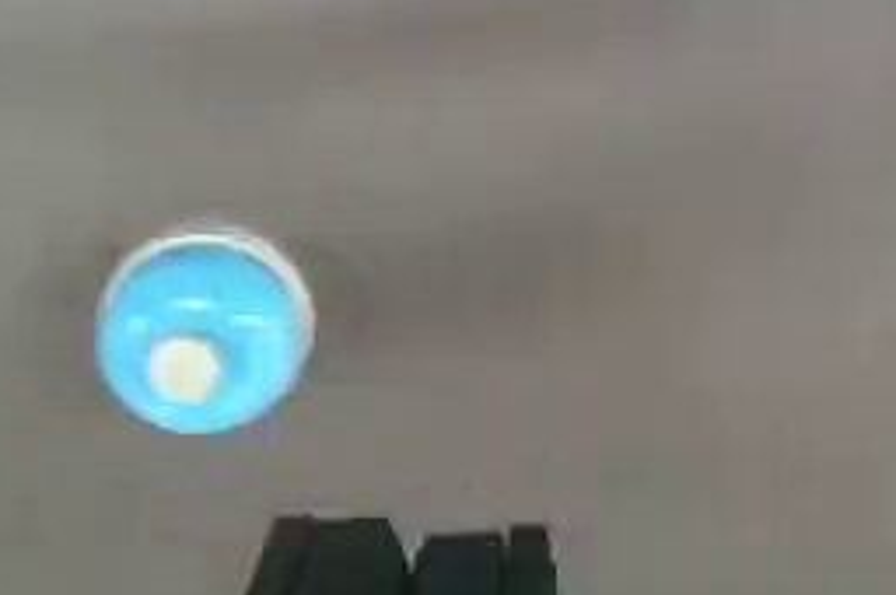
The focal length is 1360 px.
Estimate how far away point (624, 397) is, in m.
0.438
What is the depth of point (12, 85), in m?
0.406
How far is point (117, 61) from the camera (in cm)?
40.5
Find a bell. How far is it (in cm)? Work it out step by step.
Position in the image: (204, 337)
Edge pixels: (96, 330), (313, 330)
Apparent span = 313 - 96 = 217 px
Physical span: about 6.4 cm
Depth = focal length * physical span / apparent span = 1360 * 6.4 / 217 = 40.1 cm
